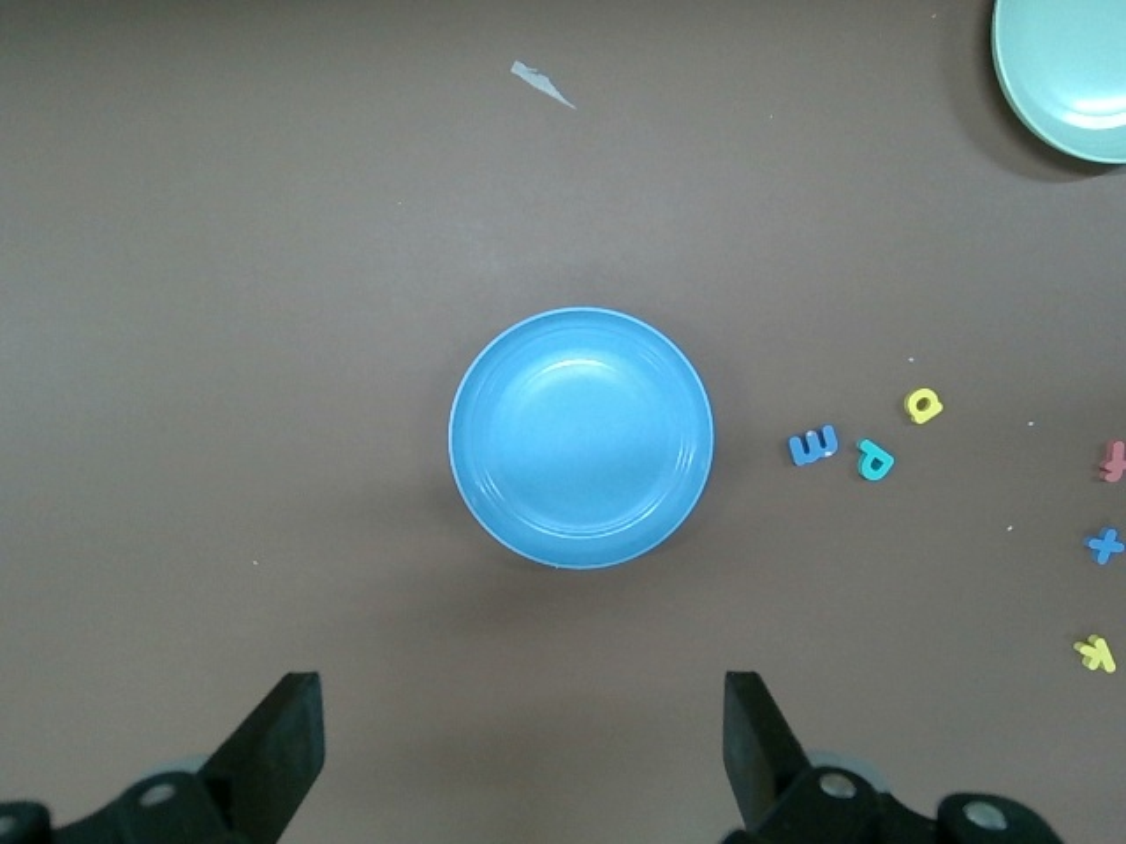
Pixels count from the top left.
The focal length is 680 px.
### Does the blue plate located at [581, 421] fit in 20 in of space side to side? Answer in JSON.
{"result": true}

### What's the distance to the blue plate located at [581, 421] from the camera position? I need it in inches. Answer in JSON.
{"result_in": 20.7}

